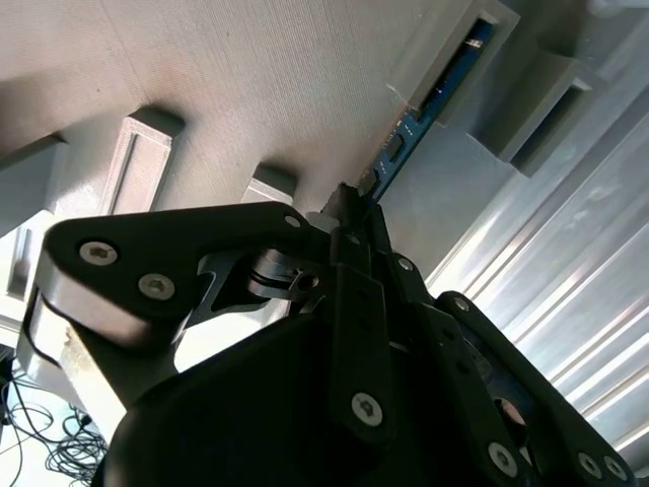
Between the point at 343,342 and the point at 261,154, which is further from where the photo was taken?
the point at 261,154

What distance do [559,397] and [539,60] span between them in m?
0.10

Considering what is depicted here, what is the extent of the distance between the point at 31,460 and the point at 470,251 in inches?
74.73

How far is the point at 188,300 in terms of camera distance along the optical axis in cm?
7.7

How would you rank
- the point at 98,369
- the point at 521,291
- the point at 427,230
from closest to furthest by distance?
the point at 98,369 < the point at 427,230 < the point at 521,291

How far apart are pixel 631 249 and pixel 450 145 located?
105mm

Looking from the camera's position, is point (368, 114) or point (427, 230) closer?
point (368, 114)

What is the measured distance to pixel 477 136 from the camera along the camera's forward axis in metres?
0.15

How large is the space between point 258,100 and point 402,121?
5.2 cm

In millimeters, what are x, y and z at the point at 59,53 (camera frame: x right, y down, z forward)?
(-91, -65, 137)

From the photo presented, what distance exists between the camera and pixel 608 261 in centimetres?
18.5

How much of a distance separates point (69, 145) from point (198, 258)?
104 millimetres

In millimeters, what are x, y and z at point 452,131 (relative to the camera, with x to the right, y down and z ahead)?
(49, -41, 150)

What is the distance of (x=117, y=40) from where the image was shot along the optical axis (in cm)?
13.4

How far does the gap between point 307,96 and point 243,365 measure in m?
0.10

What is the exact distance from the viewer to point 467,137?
0.496 feet

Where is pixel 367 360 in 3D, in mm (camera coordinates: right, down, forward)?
(8, 23, 76)

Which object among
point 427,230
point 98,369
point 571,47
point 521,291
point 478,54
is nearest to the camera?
point 98,369

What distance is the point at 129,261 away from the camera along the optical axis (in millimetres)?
78

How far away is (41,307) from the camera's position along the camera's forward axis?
7.5 centimetres

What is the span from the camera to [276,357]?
76mm

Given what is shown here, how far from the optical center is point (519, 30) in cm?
13.3
